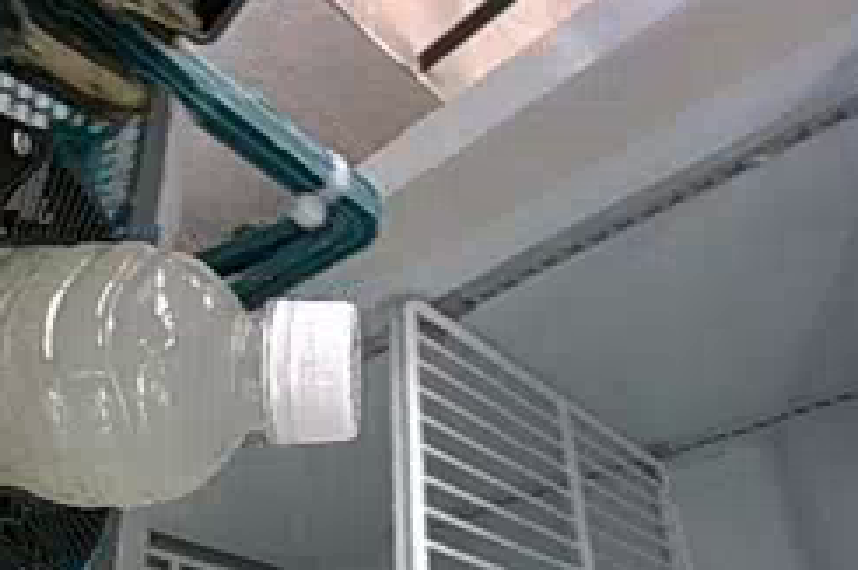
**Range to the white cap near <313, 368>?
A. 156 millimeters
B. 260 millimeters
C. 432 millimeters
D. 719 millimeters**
A.

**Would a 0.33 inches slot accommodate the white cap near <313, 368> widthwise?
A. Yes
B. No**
B.

